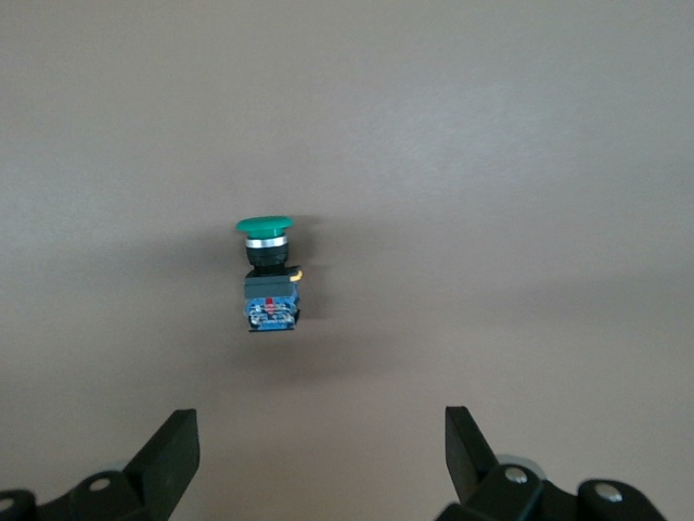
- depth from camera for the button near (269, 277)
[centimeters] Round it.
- 29 centimeters.
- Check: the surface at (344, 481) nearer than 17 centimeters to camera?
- No.
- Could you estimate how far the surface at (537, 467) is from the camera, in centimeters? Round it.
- 33 centimeters.
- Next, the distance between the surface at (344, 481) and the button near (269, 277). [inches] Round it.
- 7 inches.
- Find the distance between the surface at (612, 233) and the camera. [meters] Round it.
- 0.30 meters.
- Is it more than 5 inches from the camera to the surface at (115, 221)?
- Yes.
